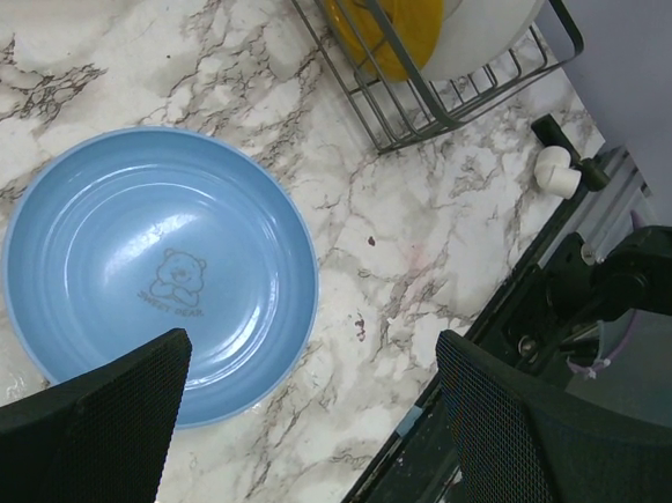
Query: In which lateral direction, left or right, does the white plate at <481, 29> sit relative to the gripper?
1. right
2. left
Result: 1.
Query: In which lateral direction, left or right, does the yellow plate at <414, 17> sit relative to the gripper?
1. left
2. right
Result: 2.
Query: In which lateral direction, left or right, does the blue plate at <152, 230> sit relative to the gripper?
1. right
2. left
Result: 2.
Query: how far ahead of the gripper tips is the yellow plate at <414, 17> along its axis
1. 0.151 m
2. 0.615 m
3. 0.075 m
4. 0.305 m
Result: 4.
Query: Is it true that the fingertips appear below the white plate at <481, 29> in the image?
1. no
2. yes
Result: 2.
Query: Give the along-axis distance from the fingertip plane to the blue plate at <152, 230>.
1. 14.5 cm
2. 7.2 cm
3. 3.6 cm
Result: 1.
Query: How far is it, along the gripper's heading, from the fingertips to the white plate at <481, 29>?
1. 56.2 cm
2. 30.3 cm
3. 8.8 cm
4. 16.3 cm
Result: 2.
